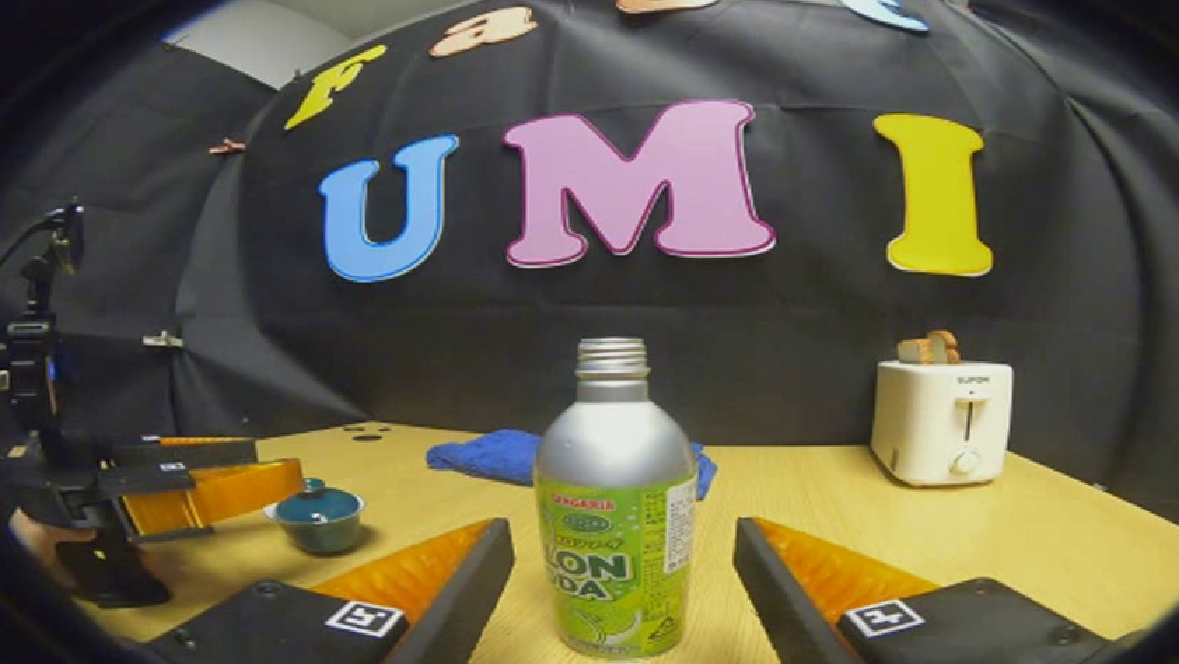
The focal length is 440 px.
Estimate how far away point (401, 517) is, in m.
0.340
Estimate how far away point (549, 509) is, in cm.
16.7
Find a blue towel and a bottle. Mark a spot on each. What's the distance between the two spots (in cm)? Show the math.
Blue towel: at (493, 457), depth ≈ 47.0 cm
Bottle: at (612, 457), depth ≈ 15.8 cm
Gap in the image plane ≈ 16.1 cm
Depth gap = 47.0 - 15.8 = 31.2 cm
Straight-line distance = √(gap in the image plane² + depth gap²) = √(16.1² + 31.2²) = 35.1 cm
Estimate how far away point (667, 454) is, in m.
0.164
